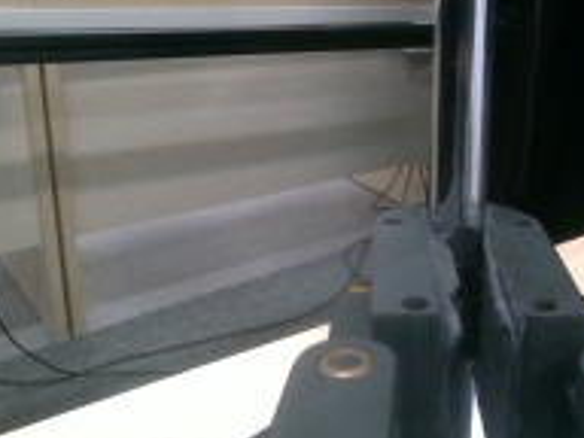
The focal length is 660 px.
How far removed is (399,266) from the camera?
90mm

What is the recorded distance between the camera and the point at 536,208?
158.8cm

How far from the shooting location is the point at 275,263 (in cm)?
191.9

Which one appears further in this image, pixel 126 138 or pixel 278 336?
pixel 278 336

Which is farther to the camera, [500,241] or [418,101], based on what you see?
[418,101]

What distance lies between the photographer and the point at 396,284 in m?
0.085

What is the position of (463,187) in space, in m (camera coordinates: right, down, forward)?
(0.026, -0.005, 0.096)

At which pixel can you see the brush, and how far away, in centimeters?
(460, 83), 9.2 centimeters

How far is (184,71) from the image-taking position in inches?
57.62

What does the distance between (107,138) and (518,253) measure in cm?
140.8

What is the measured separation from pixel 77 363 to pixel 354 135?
888 millimetres

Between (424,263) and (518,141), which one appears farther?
(518,141)

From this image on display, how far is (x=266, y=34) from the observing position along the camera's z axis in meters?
1.077

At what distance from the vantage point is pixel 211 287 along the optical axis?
1.792 m

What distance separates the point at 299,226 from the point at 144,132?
74.1 cm

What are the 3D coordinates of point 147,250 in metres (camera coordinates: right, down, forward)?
(-0.392, 0.089, 1.920)

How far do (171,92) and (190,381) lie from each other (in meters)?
1.118

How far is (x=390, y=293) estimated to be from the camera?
0.083 m
